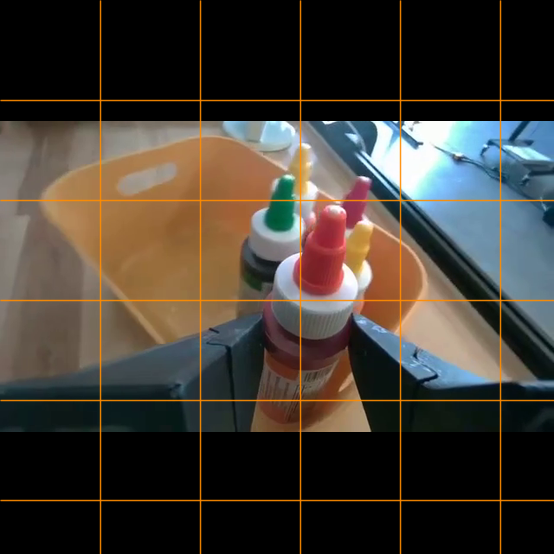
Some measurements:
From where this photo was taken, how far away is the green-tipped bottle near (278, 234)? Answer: 133 millimetres
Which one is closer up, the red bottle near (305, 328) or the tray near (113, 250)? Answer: the red bottle
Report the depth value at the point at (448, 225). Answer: 1865 millimetres
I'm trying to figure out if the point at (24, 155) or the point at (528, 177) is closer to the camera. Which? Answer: the point at (24, 155)
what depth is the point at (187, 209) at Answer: 242 millimetres
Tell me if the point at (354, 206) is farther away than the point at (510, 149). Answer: no
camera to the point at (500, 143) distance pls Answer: 2536 millimetres
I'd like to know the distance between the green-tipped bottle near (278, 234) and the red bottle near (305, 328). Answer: 59 millimetres
